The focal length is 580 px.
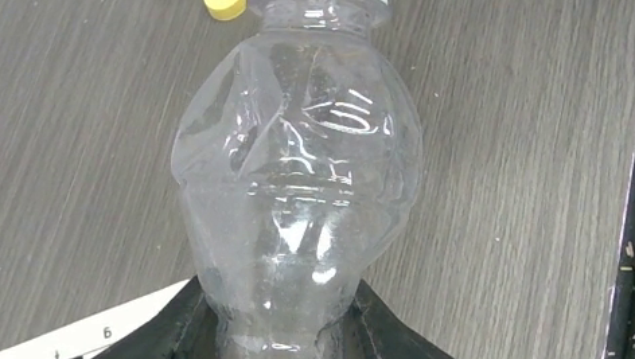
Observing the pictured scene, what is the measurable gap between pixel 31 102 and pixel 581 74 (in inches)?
14.57

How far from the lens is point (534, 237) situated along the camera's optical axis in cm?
30.4

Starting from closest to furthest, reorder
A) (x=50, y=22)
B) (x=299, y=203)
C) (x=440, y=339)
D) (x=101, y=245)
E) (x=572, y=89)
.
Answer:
(x=299, y=203) < (x=440, y=339) < (x=572, y=89) < (x=101, y=245) < (x=50, y=22)

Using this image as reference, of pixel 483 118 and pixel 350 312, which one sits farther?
pixel 483 118

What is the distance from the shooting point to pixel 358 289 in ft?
0.413

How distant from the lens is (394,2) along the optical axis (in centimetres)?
37.8

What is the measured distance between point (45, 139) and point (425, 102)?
0.872 ft

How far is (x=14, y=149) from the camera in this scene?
0.411 metres

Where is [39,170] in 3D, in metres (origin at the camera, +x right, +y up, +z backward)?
(-0.196, 0.007, -0.399)

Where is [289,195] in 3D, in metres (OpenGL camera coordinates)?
(-0.005, -0.003, -0.111)

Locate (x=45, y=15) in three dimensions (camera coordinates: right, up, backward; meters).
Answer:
(-0.215, 0.129, -0.454)

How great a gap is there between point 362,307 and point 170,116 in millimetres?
301

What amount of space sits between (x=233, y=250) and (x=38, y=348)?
0.295 meters

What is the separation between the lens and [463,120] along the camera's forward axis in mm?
337

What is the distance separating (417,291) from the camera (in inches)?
12.09

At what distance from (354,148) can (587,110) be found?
25.1 cm

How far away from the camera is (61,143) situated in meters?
0.403

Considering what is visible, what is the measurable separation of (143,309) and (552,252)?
9.08 inches

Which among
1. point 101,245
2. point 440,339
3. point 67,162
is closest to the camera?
point 440,339

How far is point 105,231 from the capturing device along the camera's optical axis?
0.367 m

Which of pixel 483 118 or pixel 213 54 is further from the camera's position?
pixel 213 54

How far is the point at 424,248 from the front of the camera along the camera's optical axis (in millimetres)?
315

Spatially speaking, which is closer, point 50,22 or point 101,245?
point 101,245
